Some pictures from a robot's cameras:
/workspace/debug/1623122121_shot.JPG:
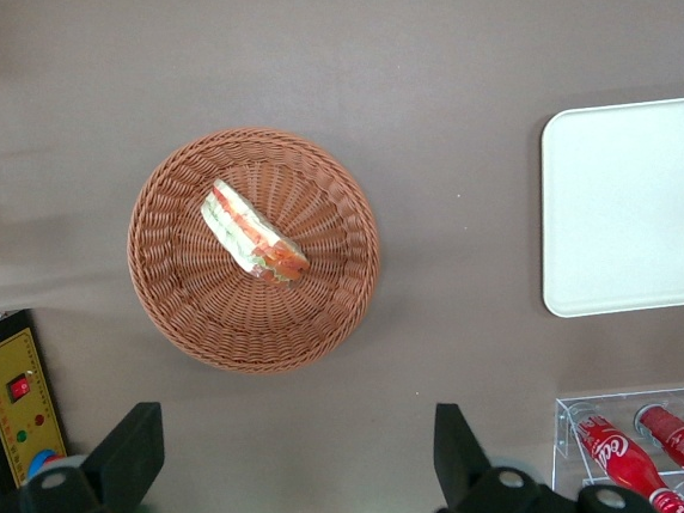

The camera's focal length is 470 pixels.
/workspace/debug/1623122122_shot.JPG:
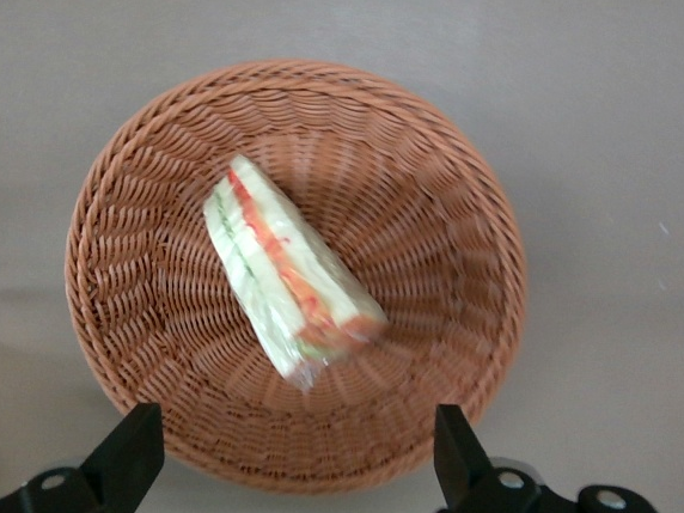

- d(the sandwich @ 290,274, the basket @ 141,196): 5.1 in
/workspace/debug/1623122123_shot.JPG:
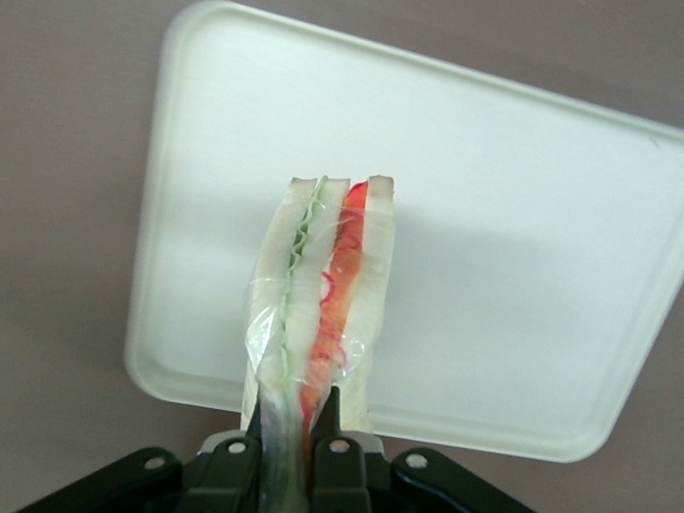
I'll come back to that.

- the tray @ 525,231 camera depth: 12.9 in
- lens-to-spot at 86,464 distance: 13.8 in
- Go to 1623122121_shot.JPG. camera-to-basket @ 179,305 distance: 22.8 in
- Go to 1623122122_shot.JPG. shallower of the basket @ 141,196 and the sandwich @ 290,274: The sandwich
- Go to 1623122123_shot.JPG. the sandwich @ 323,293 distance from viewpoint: 6.0 in
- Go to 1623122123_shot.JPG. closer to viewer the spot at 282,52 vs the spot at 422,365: The spot at 282,52
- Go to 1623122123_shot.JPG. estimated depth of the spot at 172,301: 12.6 in
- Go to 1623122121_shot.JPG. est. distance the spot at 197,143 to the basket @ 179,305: 7.9 in
